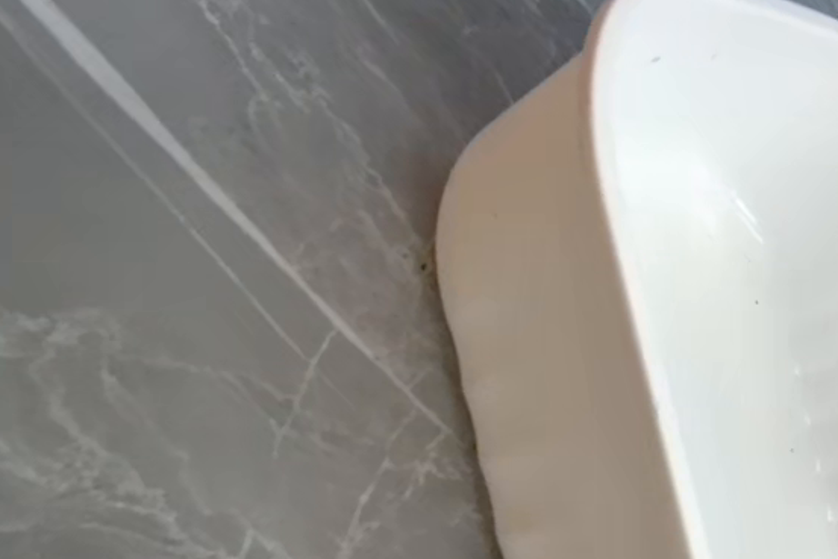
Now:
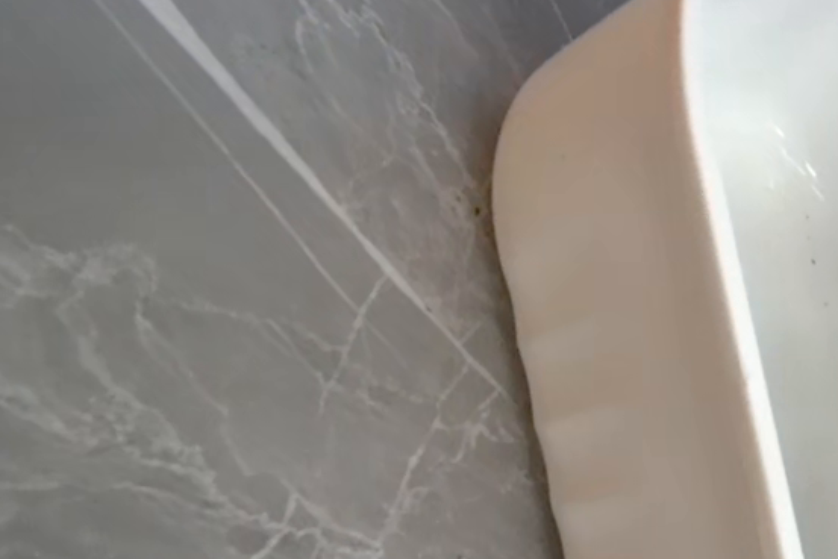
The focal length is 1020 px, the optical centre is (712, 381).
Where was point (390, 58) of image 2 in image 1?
[338, 130]
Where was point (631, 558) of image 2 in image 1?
out of view
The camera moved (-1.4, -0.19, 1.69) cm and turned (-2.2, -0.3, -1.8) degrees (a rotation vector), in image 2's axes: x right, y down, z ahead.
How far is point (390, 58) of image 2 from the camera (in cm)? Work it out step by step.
In image 1: (338, 130)
Lens distortion: small, but non-square pixels can throw off triangulation
Depth: about 20.0 cm
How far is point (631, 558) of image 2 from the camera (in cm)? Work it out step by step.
In image 1: out of view, so can't triangulate
Depth: about 19.1 cm
